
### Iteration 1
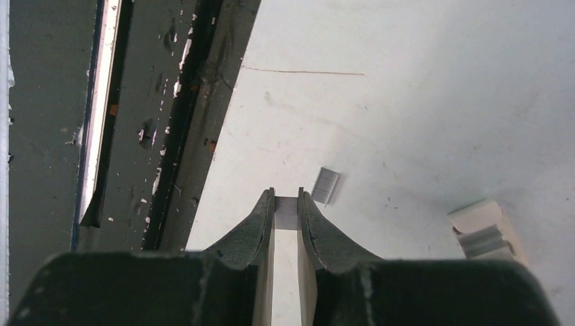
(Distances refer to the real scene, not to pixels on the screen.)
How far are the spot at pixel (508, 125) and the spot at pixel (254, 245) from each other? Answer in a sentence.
The distance from the spot at pixel (508, 125) to the spot at pixel (254, 245) is 0.179 m.


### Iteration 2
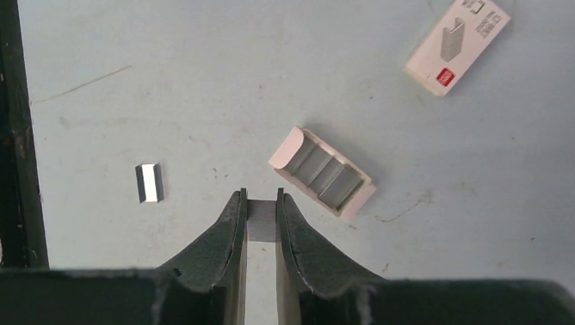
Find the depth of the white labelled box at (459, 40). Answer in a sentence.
Looking through the camera, the white labelled box at (459, 40) is about 0.212 m away.

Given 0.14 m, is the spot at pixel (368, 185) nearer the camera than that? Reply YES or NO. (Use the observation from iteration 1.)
NO

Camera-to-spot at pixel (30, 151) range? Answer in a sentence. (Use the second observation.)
The camera is separated from the spot at pixel (30, 151) by 0.264 m.

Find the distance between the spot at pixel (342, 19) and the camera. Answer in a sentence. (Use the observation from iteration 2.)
The spot at pixel (342, 19) lies at roughly 0.228 m from the camera.

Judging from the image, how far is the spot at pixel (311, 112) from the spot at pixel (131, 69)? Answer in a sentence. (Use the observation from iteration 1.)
distance from the spot at pixel (311, 112) to the spot at pixel (131, 69) is roughly 0.124 m

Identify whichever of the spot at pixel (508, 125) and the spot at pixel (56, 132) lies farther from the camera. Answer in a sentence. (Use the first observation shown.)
Comparing the spot at pixel (508, 125) with the spot at pixel (56, 132), the object at greater depth is the spot at pixel (56, 132).

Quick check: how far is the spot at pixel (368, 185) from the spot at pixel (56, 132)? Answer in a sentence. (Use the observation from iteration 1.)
The distance separating the spot at pixel (368, 185) and the spot at pixel (56, 132) is roughly 0.230 m.

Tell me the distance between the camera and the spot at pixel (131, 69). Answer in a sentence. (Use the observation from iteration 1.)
The spot at pixel (131, 69) is at a depth of 0.194 m.

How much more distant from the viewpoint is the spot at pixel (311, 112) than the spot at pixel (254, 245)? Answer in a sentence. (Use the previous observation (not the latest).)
From the camera, the spot at pixel (311, 112) is more distant than the spot at pixel (254, 245) by 0.110 m.

